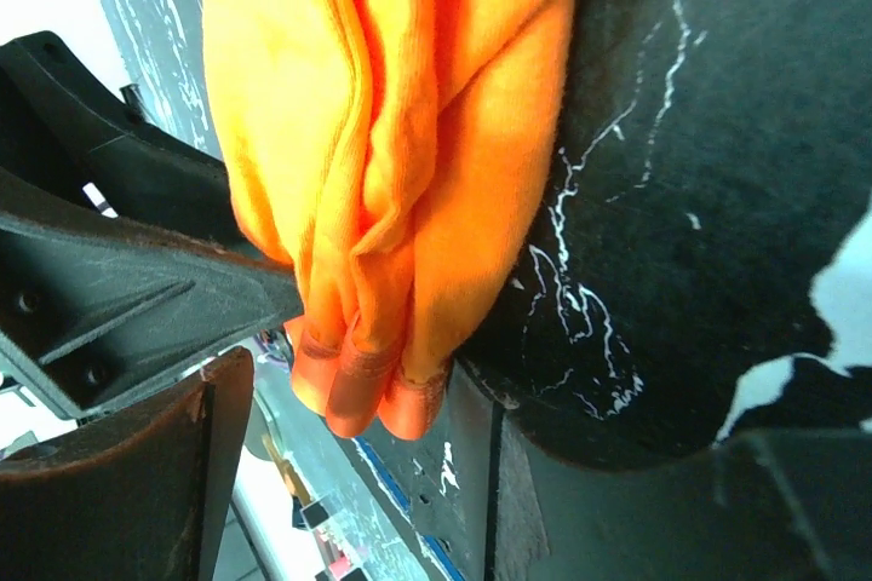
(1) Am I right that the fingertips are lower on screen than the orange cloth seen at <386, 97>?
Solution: yes
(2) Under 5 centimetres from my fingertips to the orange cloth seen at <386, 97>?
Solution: no
